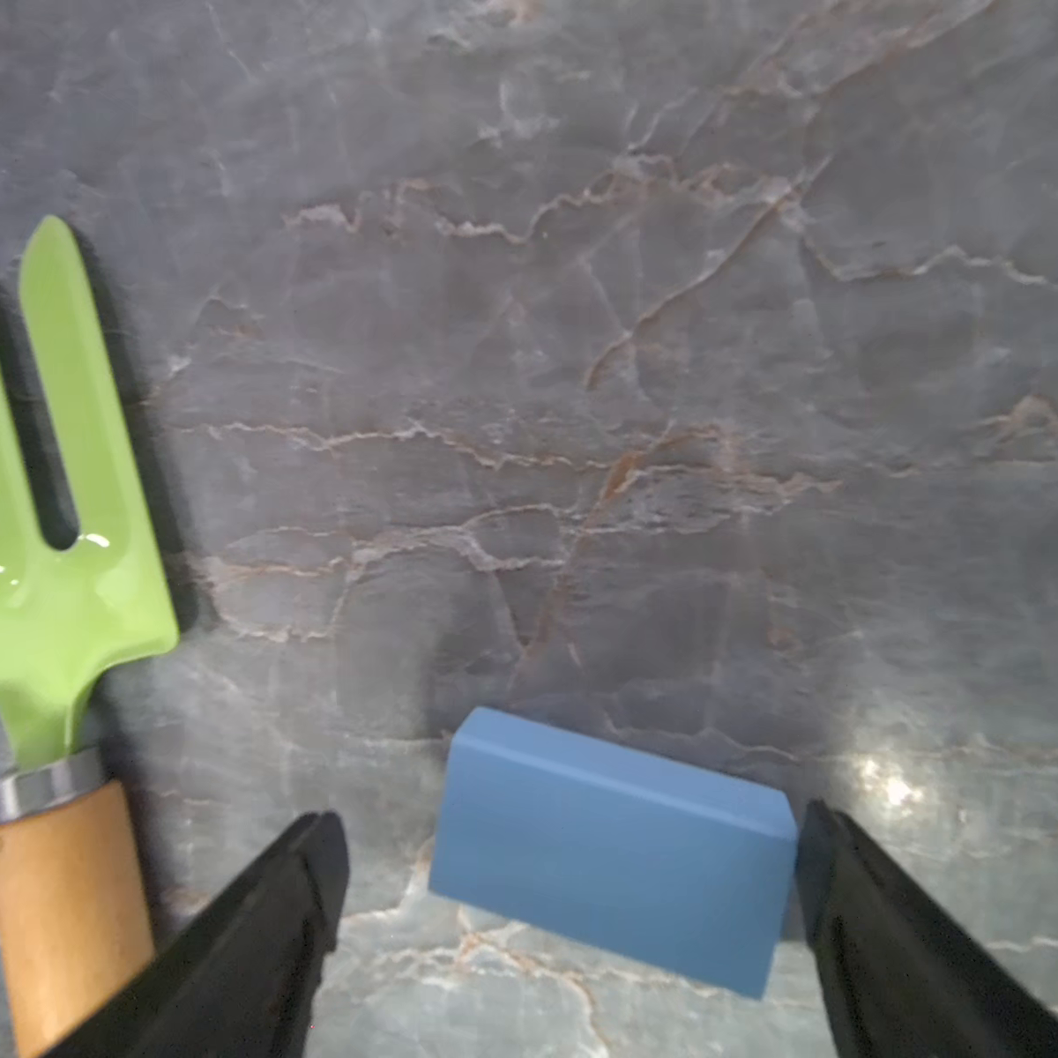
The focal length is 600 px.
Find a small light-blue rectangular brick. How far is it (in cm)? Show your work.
Position in the image: (605, 843)
Edges: (442, 801), (787, 899)
Span in the image = √((787 - 442)² + (899 - 801)²) = 359 px
True span ≈ 5.9 cm
Distance = focal length × true span / span in the image = 600 × 5.9 / 359 = 9.9 cm
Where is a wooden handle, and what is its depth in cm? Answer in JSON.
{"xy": [70, 909], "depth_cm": 11.0}
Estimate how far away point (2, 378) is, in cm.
12.8
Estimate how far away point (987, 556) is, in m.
0.101
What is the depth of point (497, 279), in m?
0.111
